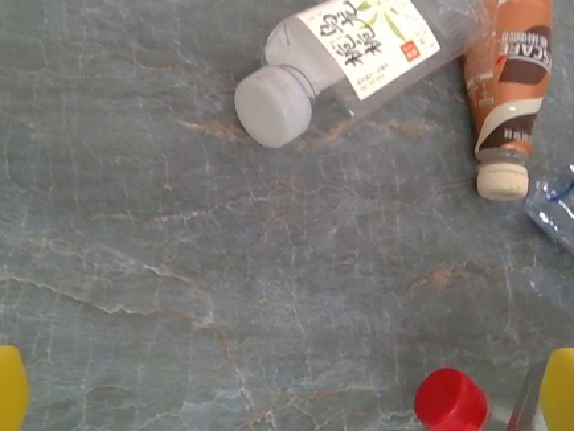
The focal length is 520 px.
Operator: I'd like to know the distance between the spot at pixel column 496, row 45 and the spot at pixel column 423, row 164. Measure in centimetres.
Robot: 9.9
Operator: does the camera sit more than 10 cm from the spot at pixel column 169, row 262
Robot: yes
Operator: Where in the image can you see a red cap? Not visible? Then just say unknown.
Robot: column 451, row 406
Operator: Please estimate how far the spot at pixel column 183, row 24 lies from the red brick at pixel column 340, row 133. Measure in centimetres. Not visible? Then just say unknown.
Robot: unknown
